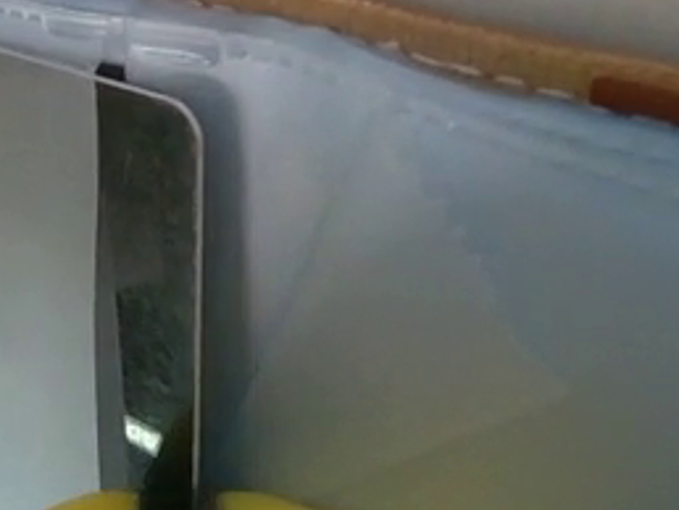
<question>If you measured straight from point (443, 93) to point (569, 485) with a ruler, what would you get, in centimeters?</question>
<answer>2.7 centimeters.</answer>
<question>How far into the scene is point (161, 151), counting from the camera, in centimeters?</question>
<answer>7.8 centimeters.</answer>
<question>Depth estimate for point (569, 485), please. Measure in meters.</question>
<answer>0.073 meters.</answer>
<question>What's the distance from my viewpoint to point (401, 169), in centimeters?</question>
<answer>7.0 centimeters.</answer>
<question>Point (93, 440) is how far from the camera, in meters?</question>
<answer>0.096 meters.</answer>
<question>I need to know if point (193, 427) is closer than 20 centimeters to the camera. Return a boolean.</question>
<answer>True</answer>
